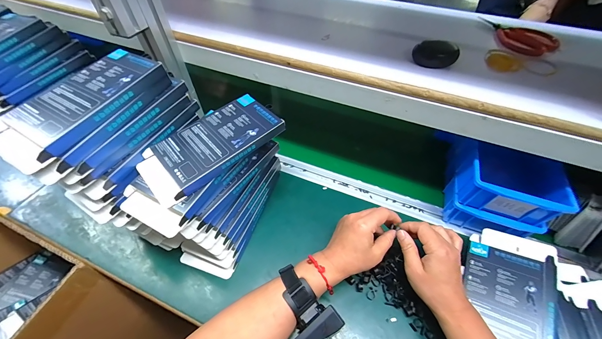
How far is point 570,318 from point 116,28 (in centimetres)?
75.3

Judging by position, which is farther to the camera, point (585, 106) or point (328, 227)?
point (328, 227)

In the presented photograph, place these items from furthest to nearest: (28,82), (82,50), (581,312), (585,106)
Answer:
(82,50)
(28,82)
(581,312)
(585,106)

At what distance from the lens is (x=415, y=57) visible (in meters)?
0.381

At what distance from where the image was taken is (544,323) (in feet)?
1.136

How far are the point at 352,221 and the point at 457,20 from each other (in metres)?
0.451

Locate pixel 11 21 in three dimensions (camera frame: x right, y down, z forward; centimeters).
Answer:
(-52.8, -26.9, 46.7)

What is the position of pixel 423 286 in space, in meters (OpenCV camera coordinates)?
(0.162, 0.155, 0.340)

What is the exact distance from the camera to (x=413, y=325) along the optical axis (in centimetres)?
37.1

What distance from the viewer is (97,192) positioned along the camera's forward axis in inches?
13.08

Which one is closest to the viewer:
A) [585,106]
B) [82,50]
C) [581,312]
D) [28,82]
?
[585,106]

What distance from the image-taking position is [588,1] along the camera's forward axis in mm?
657

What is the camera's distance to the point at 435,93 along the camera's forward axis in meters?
0.341

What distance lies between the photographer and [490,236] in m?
0.419

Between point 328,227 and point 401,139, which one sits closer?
point 328,227

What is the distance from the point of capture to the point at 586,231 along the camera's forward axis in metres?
0.408

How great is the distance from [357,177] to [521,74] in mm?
311

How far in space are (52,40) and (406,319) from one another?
791 millimetres

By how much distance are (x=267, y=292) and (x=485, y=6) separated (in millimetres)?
1001

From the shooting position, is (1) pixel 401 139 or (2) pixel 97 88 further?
(1) pixel 401 139

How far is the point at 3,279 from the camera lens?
0.699 metres

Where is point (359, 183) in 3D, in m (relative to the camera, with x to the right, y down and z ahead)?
(0.122, 0.029, 0.537)

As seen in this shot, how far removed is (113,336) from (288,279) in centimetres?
41.9
